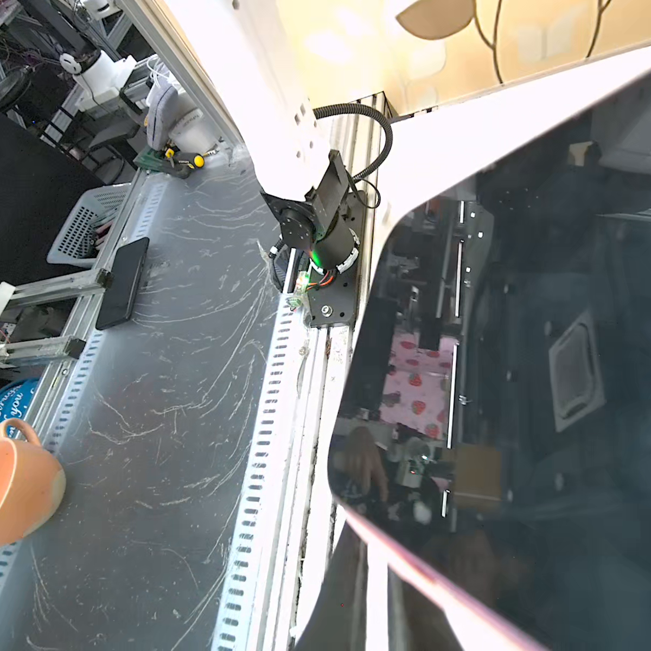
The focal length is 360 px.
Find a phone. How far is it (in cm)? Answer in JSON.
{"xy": [128, 263], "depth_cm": 65.5}
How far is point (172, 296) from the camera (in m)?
0.582
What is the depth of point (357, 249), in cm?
47.2
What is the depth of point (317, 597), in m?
0.065
